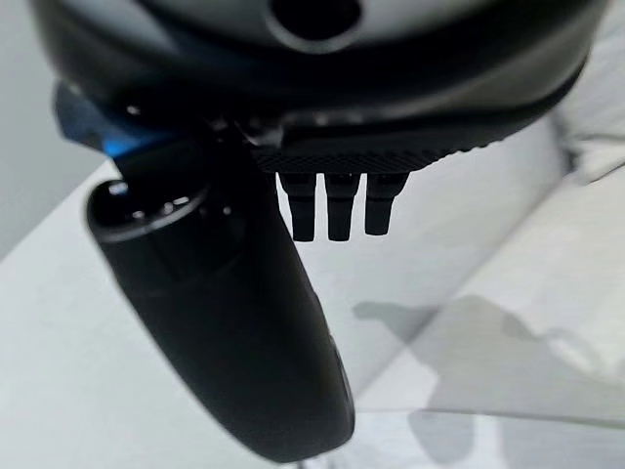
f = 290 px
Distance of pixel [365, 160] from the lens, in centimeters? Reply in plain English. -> Pixel [365, 160] lies at roughly 7.3 centimeters from the camera.
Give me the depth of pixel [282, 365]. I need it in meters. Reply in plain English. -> Measured from the camera, pixel [282, 365] is 0.082 meters away.
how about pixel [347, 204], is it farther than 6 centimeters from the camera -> yes
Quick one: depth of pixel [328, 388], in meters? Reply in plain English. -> From where the picture was taken, pixel [328, 388] is about 0.097 meters away.
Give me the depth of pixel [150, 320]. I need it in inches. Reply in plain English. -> The range from the camera to pixel [150, 320] is 2.7 inches.
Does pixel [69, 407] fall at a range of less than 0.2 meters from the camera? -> no
